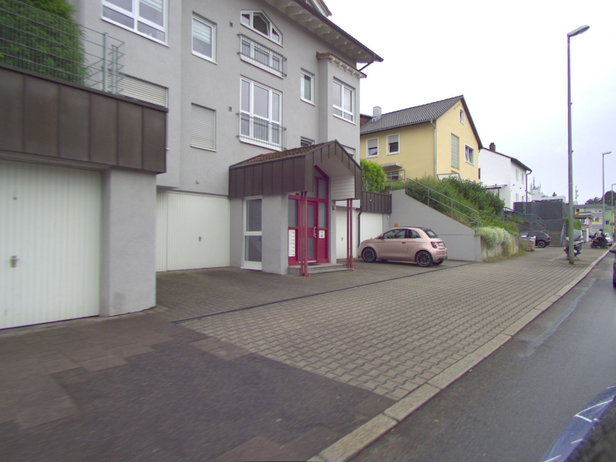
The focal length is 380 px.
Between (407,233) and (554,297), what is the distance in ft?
23.3

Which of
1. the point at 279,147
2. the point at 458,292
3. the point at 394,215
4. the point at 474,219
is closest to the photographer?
the point at 458,292

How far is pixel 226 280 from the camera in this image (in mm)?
9621

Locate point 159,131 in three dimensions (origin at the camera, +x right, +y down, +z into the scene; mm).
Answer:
(-2567, -1658, 6432)

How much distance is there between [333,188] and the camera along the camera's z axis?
44.0 ft

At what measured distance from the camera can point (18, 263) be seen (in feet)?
17.3

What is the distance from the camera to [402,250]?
51.4ft

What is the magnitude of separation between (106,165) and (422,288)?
290 inches

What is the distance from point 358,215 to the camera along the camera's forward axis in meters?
19.2

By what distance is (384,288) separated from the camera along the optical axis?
30.9ft

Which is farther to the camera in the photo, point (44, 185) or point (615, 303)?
point (615, 303)

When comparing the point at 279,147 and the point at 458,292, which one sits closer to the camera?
the point at 458,292

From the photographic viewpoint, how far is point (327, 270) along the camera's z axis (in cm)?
1170

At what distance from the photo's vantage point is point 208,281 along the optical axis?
9.44 meters

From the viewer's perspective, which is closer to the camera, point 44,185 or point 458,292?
point 44,185

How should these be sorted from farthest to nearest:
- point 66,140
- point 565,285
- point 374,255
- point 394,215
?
1. point 394,215
2. point 374,255
3. point 565,285
4. point 66,140

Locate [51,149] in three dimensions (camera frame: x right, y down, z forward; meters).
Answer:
(-3.63, -1.10, 5.15)

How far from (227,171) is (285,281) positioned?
4.67 meters

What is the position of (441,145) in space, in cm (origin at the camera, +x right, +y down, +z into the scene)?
(940, -584, 2774)

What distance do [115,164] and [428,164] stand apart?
2488 cm

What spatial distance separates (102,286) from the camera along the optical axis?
610 cm

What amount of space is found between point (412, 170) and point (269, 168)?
19.0 meters

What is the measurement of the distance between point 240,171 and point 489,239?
12.5m
